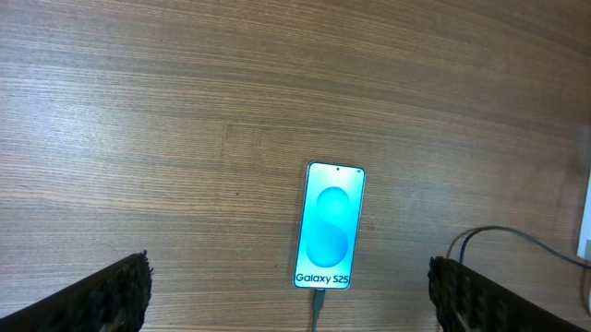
**Question:** Left of the end effector or right of it, where's the phone at (335, 181)? Tell me briefly.
**Answer:** Horizontally, the phone at (335, 181) is offset from the gripper to the right.

**Question:** Robot self-check: advance 40 cm in gripper direction; still short of the phone at (335, 181)? (yes/no)
**Answer:** No.

